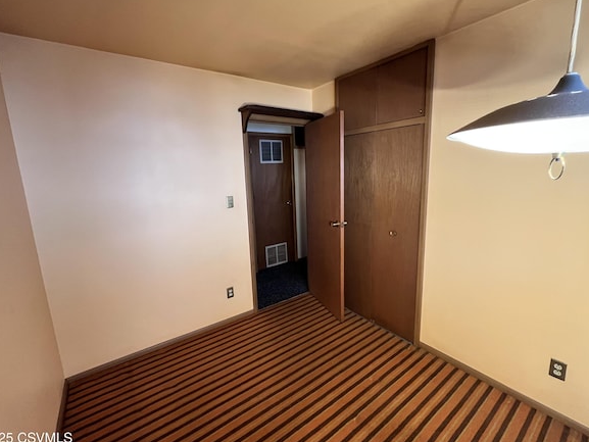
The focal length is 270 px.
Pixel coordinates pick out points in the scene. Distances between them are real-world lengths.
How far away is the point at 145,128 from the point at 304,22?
1344mm

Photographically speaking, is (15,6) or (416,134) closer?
(15,6)

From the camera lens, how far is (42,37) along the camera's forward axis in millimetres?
1622

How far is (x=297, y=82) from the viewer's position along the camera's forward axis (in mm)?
2612

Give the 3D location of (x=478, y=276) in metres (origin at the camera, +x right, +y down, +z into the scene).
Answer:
(1.21, 0.36, 1.79)

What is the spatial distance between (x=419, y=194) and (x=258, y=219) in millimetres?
2356

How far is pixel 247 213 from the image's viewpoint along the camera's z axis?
2.62 m

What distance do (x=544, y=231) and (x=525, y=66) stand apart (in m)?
0.89

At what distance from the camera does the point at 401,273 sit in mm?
2232

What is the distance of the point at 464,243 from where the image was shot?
1824mm

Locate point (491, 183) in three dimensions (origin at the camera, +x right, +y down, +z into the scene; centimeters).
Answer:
(119, -23, 164)

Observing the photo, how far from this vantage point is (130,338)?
86.5 inches

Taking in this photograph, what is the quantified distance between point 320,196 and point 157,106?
1.55m

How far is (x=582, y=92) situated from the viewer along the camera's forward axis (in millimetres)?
528

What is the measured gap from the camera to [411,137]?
1990 mm

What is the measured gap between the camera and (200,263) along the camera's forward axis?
7.96 ft

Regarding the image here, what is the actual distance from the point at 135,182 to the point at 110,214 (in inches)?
11.3

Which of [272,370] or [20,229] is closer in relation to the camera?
[20,229]

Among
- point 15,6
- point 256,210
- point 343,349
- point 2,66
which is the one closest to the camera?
point 15,6

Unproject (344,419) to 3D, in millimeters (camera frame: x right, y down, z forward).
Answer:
(294, 1161, 1630)

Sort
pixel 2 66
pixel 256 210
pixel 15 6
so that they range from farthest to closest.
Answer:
pixel 256 210
pixel 2 66
pixel 15 6

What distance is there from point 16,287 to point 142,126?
1.25 m
